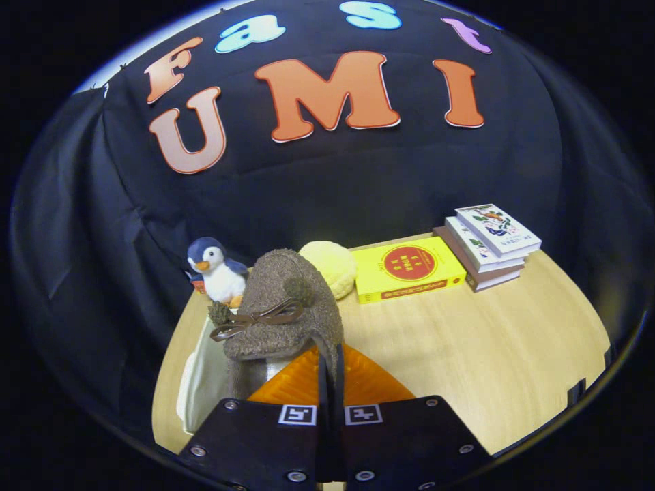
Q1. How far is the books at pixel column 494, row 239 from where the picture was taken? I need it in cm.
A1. 42.8 centimetres

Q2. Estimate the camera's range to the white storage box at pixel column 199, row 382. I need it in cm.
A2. 22.1 centimetres

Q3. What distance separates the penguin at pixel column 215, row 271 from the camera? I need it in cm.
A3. 49.7 centimetres

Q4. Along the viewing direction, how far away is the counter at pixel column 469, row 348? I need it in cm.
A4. 31.4 centimetres

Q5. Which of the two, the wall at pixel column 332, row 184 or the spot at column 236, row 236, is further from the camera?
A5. The spot at column 236, row 236

